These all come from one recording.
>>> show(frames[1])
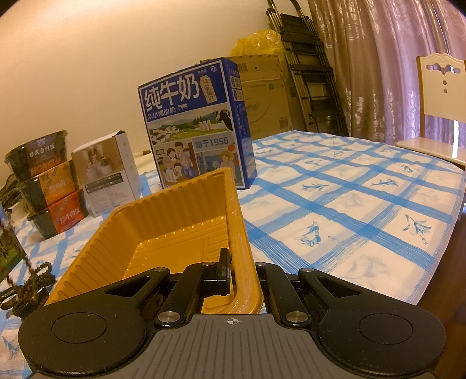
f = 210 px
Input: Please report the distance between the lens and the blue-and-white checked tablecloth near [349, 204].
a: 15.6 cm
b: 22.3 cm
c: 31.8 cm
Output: c
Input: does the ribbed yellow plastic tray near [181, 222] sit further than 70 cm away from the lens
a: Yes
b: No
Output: b
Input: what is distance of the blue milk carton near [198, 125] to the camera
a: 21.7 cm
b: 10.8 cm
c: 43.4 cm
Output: c
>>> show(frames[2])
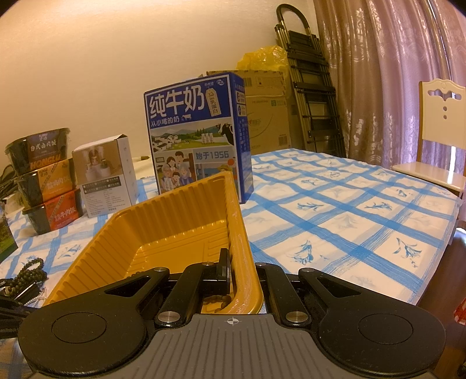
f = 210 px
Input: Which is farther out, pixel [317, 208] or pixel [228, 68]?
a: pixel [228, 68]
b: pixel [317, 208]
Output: a
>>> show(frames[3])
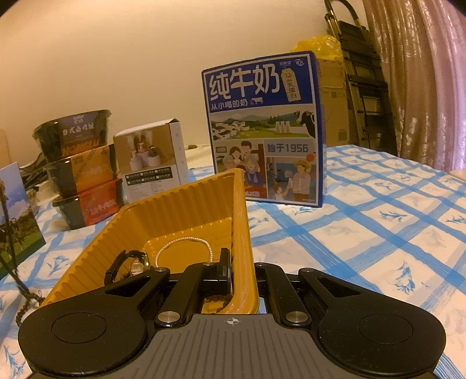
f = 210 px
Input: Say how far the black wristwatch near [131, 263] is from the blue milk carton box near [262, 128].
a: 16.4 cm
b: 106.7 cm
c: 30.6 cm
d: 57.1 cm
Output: c
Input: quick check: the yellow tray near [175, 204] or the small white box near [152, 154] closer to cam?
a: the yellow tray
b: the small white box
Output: a
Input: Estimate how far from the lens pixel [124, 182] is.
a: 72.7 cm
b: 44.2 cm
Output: b
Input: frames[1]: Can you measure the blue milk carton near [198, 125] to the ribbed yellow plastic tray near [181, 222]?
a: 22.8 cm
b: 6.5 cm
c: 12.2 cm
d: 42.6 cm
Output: a
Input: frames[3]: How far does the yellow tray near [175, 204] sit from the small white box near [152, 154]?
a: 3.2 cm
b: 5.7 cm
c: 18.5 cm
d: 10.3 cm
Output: c
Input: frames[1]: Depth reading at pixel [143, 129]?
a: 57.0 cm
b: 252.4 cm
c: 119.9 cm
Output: c
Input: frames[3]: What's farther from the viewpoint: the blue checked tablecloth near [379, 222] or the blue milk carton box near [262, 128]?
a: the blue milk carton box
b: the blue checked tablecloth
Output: a
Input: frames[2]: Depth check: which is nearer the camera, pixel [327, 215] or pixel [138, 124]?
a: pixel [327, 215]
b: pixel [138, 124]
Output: a
